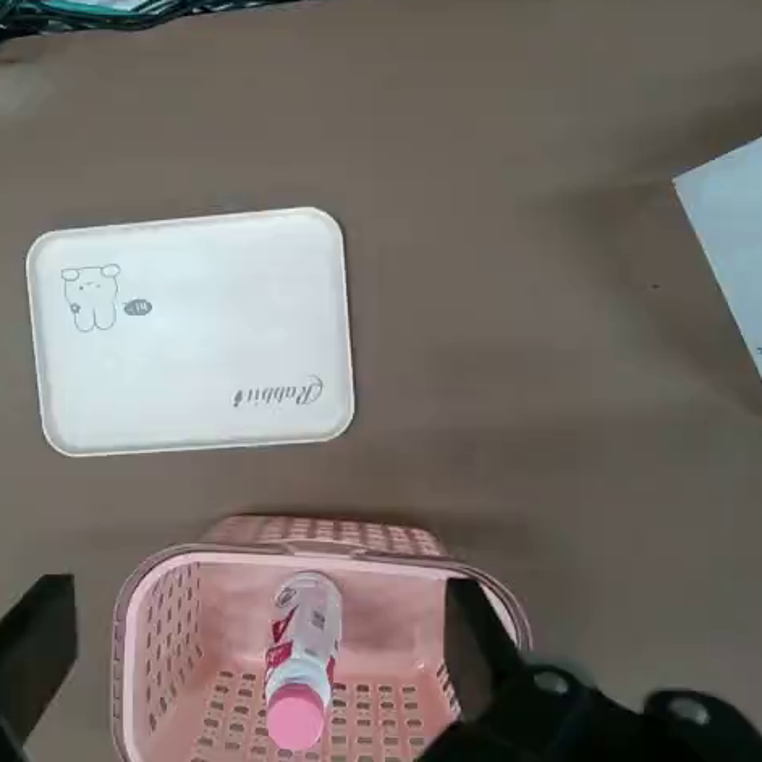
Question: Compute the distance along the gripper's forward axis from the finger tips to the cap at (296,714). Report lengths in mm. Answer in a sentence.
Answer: Along where the gripper points, the separation between its tips and the cap at (296,714) is 239 millimeters.

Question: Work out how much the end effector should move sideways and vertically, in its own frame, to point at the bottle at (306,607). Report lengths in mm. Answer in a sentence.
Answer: Move the gripper 10 millimeters to the right and 185 millimeters down.

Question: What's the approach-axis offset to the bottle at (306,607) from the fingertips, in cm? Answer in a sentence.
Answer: The gripper's remaining advance to be level with the bottle at (306,607) is 35.3 centimeters.

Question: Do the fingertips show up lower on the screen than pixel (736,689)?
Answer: No.

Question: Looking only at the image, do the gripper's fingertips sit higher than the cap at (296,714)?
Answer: Yes.

